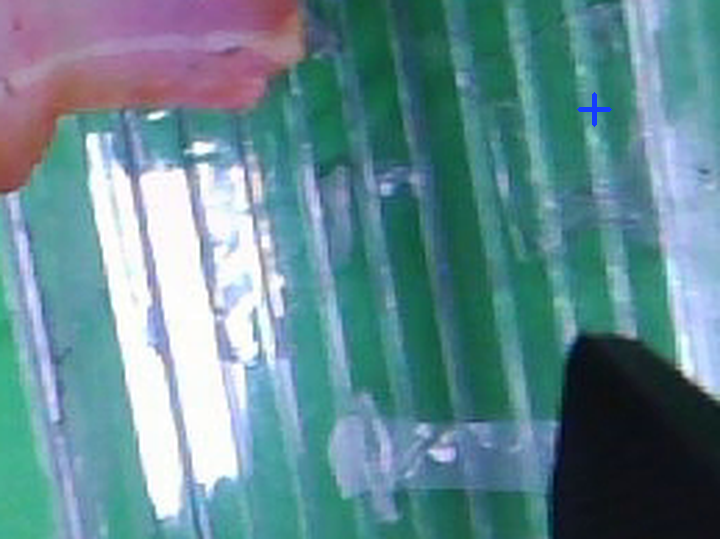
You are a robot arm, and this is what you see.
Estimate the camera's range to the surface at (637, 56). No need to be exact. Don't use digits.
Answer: twenty-five centimetres
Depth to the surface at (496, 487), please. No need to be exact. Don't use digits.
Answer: twenty-seven centimetres
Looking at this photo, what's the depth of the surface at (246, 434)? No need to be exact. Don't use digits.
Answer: twenty-seven centimetres
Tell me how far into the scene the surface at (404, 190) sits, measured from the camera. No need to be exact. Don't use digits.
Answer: twenty-six centimetres
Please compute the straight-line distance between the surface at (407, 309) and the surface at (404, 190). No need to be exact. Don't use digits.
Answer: two centimetres
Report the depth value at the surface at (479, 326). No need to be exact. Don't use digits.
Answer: twenty-seven centimetres
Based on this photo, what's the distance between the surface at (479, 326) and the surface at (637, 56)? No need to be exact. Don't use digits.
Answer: six centimetres
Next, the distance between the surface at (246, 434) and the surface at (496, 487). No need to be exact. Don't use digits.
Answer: five centimetres
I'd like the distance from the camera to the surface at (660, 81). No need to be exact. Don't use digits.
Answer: twenty-six centimetres
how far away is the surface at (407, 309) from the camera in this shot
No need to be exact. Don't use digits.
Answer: twenty-six centimetres
